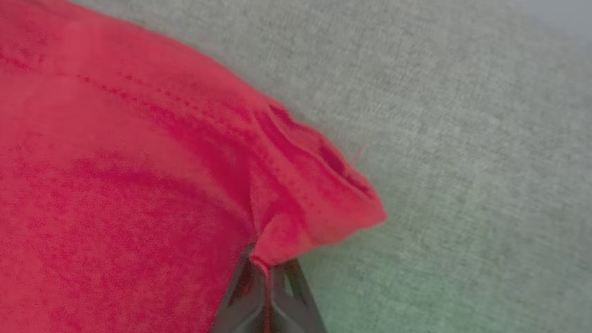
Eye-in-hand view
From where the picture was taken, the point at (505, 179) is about 115 mm away.
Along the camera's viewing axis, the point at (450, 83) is 120 mm out.
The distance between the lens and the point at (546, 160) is 118 mm.
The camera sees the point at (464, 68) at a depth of 122 mm.
